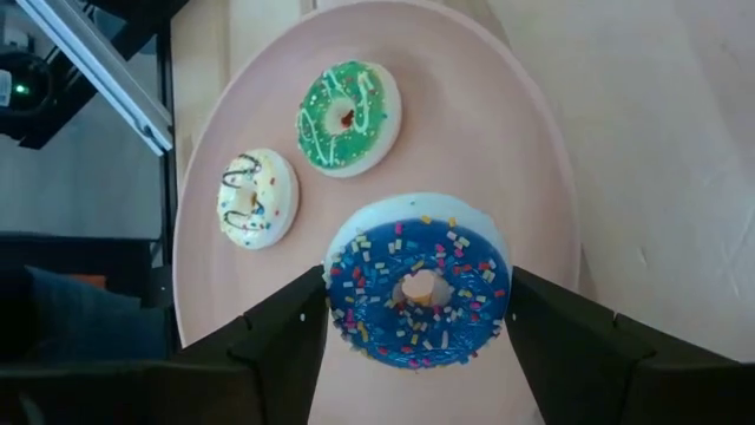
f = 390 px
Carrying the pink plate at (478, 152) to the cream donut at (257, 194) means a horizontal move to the left in the frame.
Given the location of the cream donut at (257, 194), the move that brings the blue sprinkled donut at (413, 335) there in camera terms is 6 cm left, 4 cm up and 8 cm forward.
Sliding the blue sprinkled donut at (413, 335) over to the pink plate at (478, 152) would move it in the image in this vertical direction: up.
